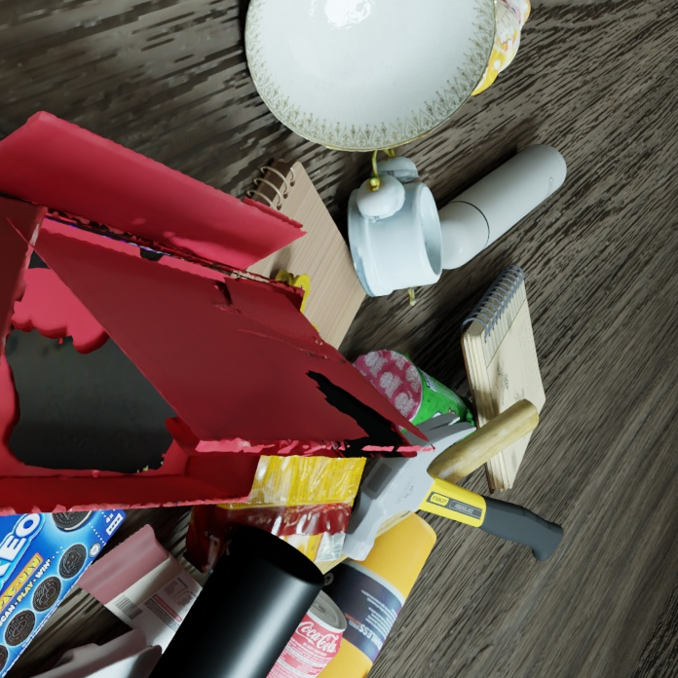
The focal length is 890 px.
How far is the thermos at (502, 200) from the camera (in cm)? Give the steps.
Opposite edges: (441, 248), (563, 156)
Actual size across the line of sight ≈ 14.2 cm
Size in pixels = √((563 - 441)² + (248 - 156)²) = 153 px
Depth = focal length · actual size / size in pixels = 890 · 14.2 / 153 = 82.6 cm
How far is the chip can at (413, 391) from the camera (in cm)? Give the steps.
Opposite edges: (371, 351), (469, 423)
Actual size across the line of sight ≈ 10.8 cm
Size in pixels = √((469 - 371)² + (423 - 351)²) = 122 px
Depth = focal length · actual size / size in pixels = 890 · 10.8 / 122 = 78.8 cm
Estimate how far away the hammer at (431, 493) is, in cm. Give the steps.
Opposite edges: (346, 529), (562, 529)
Actual size across the line of sight ≈ 18.4 cm
Size in pixels = 562 - 346 = 216 px
Depth = focal length · actual size / size in pixels = 890 · 18.4 / 216 = 75.8 cm
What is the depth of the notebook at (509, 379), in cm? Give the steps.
Opposite edges: (517, 265), (491, 491)
Actual size across the line of sight ≈ 22.6 cm
Size in pixels = √((517 - 491)² + (491 - 265)²) = 227 px
Depth = focal length · actual size / size in pixels = 890 · 22.6 / 227 = 88.6 cm
